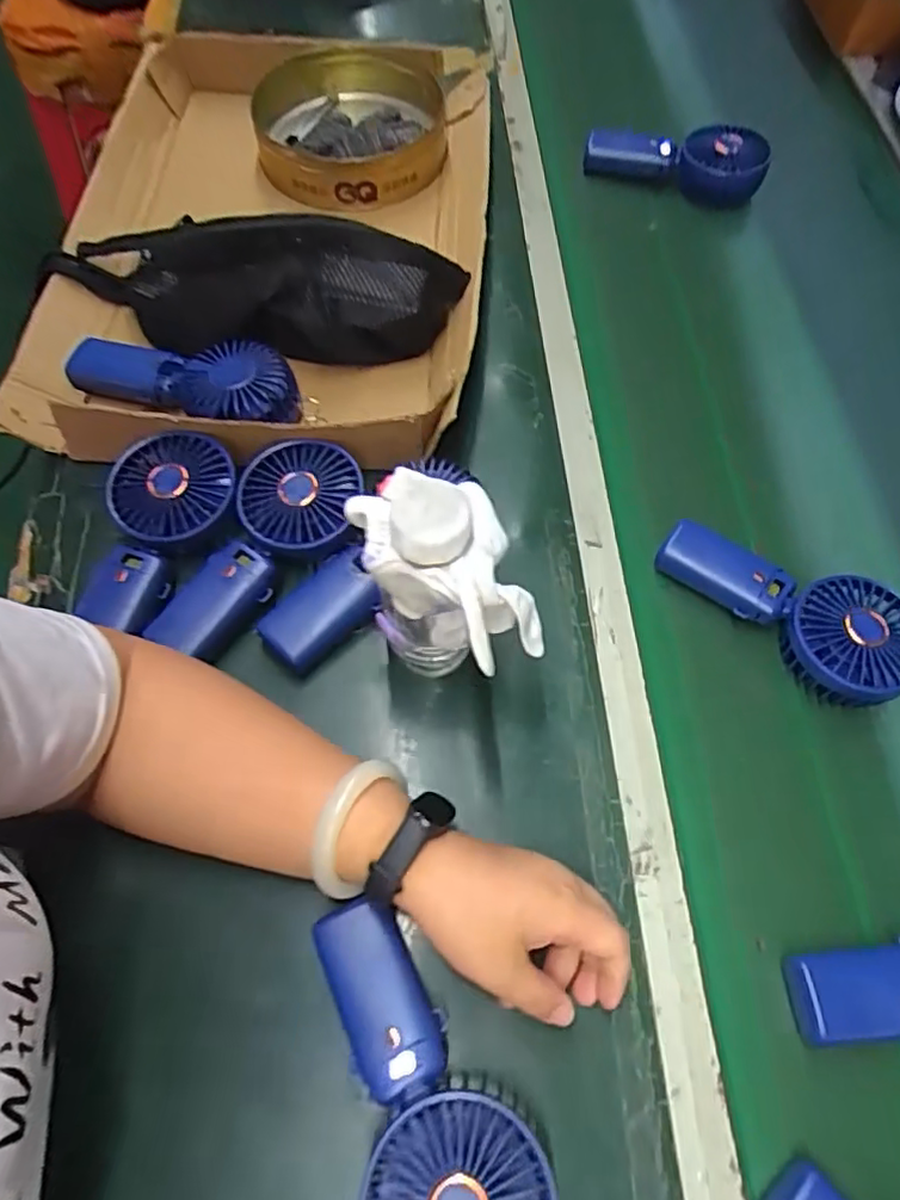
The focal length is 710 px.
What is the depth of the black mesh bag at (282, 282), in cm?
57.2
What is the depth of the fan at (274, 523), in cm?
49.1
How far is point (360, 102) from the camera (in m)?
0.685
